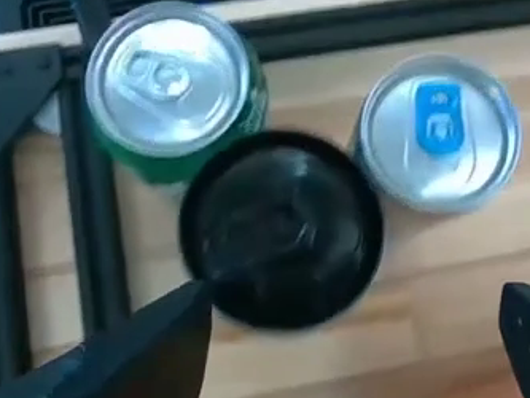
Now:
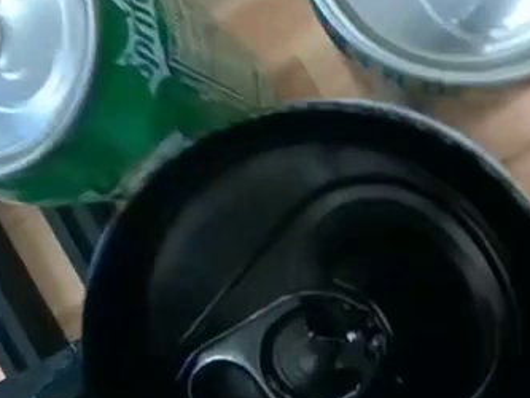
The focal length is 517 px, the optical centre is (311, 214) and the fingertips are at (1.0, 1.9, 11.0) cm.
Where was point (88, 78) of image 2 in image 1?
[225, 129]
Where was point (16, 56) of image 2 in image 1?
[188, 99]
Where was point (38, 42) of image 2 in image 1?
[202, 97]
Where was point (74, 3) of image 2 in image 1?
[232, 89]
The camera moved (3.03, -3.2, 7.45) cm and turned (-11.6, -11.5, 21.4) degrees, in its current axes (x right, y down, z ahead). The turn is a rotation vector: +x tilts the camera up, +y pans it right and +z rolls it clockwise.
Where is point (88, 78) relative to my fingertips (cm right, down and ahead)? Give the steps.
Same point in image 1: (225, 129)
Lens distortion: small
With the camera's turn undone = (225, 129) rotated by (11.6, 11.5, -21.4) degrees = (280, 41)
Parallax in x = 280 - 88 = 192 px
Pixels from centre = 280 - 311 = -31 px
Depth = (focal length * move right - pixels from centre * move ahead) / parallax = (517 * 3.03 - (-31) * 7.45) / 192 = (1566.51 - (-230.95)) / 192 = 1797.46 / 192 = 9.4 cm
Right of the camera = (x - centre x) * depth / focal length = (88 - 311) * 9.4 / 517 = -4.1 cm
Down from the camera = (y - centre y) * depth / focal length = (78 - 214) * 9.4 / 517 = -2.5 cm
Offset = (right, down, depth) - fingertips = (-4.1, -2.5, 9.4) - (1.0, 1.9, 11.0) = (-5.1, -4.4, -1.6) cm
Between the fingers? no
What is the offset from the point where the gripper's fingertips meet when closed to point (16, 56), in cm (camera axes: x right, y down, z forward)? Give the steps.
Same point in image 1: (188, 99)
Lens distortion: small
With the camera's turn undone = (188, 99) rotated by (11.6, 11.5, -21.4) degrees = (234, 27)
Parallax in x = 234 - 16 = 218 px
Pixels from centre = 234 - 311 = -77 px
Depth = (focal length * move right - pixels from centre * move ahead) / parallax = (517 * 3.03 - (-77) * 7.45) / 218 = (1566.51 - (-573.65)) / 218 = 2140.16 / 218 = 9.8 cm
Right of the camera = (x - centre x) * depth / focal length = (16 - 311) * 9.8 / 517 = -5.6 cm
Down from the camera = (y - centre y) * depth / focal length = (56 - 214) * 9.8 / 517 = -3.0 cm
Offset = (right, down, depth) - fingertips = (-5.6, -3.0, 9.8) - (1.0, 1.9, 11.0) = (-6.6, -4.9, -1.2) cm
Between the fingers? no
